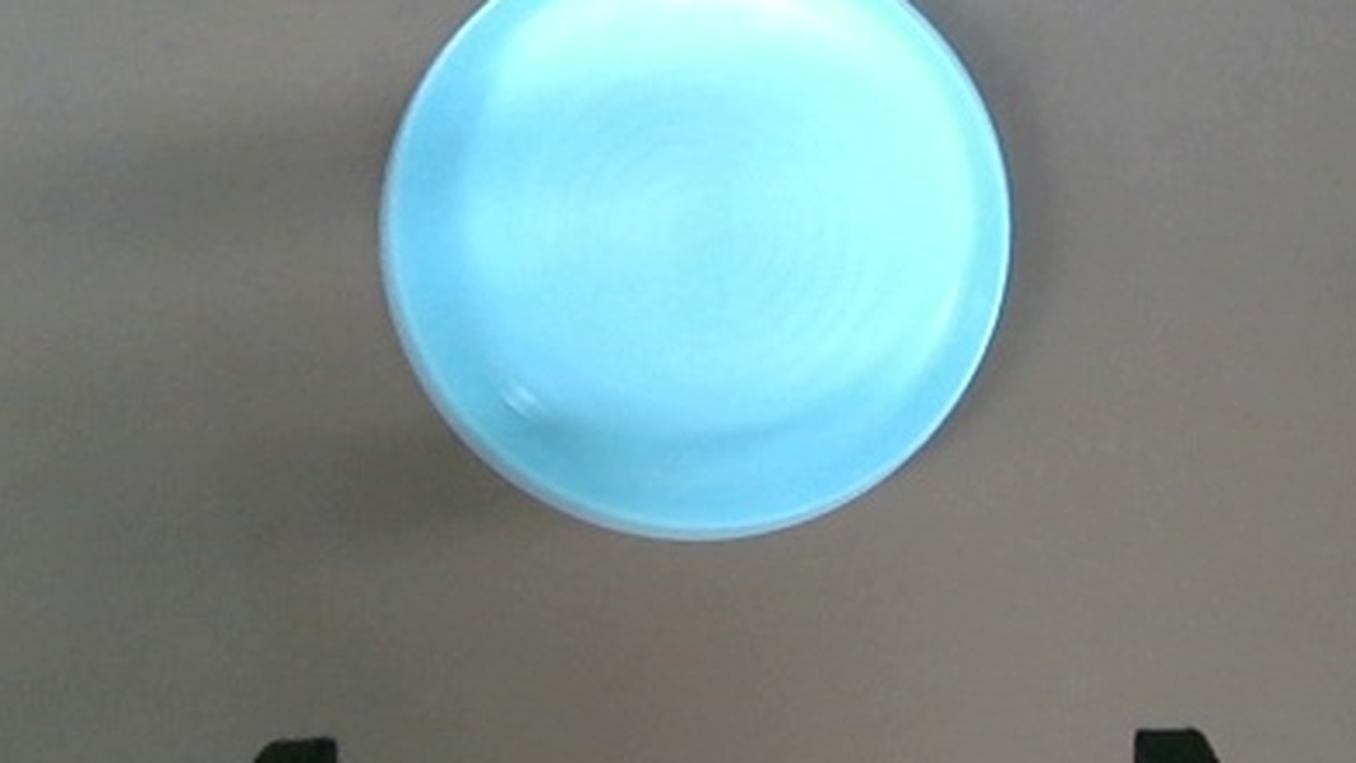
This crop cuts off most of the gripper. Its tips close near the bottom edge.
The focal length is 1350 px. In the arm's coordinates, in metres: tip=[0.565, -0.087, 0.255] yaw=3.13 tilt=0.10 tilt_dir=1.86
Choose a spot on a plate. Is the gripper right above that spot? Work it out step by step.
Plate: pixel (702, 234)
Spot straight below the gripper: (757, 282)
Gap right in the image ≈ -0.016 m
Gap up in the image ≈ 0.016 m
Image right, in the arm's axes = (cos(yaw), sin(yaw)) = (cos(3.13), sin(3.13)) = (-1.000, 0.012)
Image up, in the arm's axes = (-sin(yaw), cos(yaw)) = (-0.012, -1.000)
Move = gap right × image right + gap up × image up = -0.016 × (-1.000, 0.012) + 0.016 × (-0.012, -1.000) = (0.016, -0.016) m
Goal = tip + move = (0.565, -0.087) + (0.016, -0.016) = (0.581, -0.103) m
Length of the move = √(0.016² + (-0.016)²) = 0.023 m
Lined up (within 0.02 m)? 0.023 ≥ 0.02, so no
